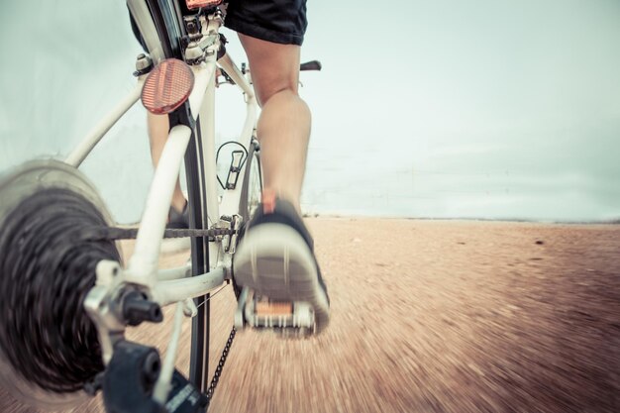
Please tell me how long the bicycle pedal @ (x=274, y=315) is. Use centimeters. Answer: Around 10 centimeters long.
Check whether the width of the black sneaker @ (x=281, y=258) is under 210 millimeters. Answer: yes
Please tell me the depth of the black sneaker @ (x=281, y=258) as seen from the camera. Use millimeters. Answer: Depth: 432 millimeters.
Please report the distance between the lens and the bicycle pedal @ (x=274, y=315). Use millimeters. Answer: About 491 millimeters.
